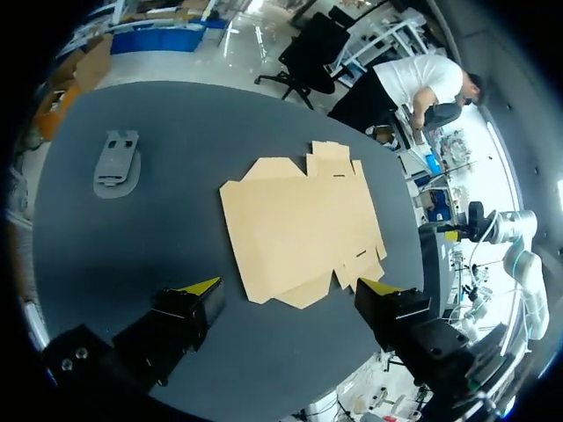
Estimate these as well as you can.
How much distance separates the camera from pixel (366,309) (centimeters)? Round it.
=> 9 centimeters
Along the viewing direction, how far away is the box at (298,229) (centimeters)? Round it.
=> 33 centimeters
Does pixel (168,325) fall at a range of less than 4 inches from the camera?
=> yes
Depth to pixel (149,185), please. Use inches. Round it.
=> 8 inches
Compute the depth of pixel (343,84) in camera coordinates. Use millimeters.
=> 2457 millimeters
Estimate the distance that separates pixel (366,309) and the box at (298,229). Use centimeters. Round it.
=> 24 centimeters
